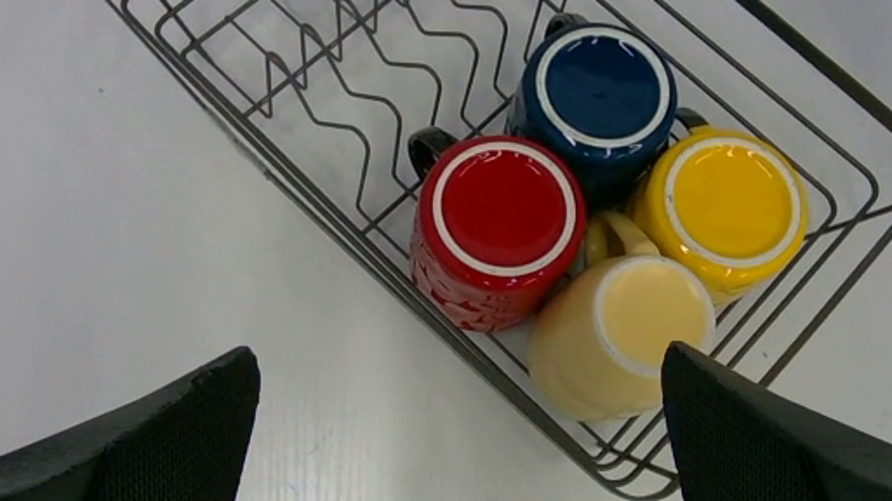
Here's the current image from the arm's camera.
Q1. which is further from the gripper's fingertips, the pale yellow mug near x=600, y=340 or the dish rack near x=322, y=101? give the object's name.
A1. dish rack

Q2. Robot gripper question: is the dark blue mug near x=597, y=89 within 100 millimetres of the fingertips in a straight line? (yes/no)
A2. No.

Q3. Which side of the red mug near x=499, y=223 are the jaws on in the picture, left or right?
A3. left

